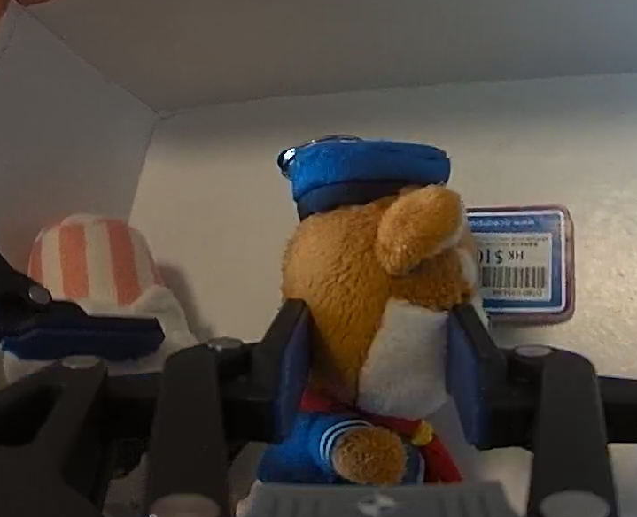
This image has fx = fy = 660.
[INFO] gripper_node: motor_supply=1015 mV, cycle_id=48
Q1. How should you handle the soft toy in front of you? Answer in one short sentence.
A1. Grip it gently around its body so the soft fabric is squeezed only lightly.

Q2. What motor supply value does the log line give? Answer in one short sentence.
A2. The motor supply is logged as 1015 mV.

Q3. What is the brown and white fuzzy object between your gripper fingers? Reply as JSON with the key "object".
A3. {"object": "plush toy"}

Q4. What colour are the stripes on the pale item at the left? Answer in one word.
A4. Pink

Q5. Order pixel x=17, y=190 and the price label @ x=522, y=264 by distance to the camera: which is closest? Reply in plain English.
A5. The price label @ x=522, y=264 is in front.

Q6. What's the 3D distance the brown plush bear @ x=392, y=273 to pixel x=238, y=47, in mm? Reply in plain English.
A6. Best guess: 150mm.

